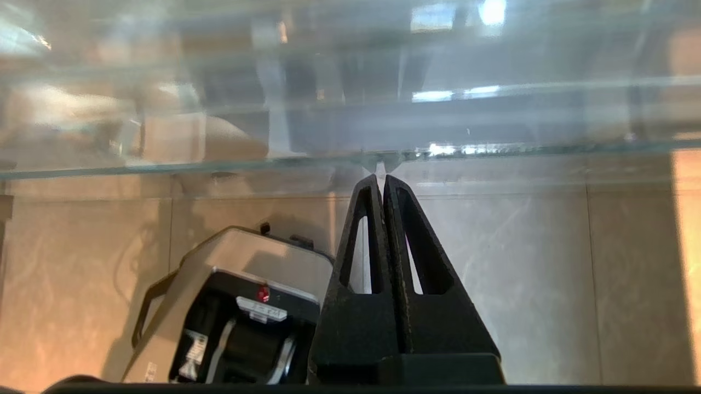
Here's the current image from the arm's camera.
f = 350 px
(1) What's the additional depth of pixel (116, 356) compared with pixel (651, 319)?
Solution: That's about 27.8 cm.
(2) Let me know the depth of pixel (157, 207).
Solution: Approximately 114.6 cm.
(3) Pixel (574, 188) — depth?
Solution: I'd say 92.5 cm.
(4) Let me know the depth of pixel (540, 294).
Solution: I'd say 91.7 cm.
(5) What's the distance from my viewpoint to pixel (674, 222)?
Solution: About 88.0 cm.
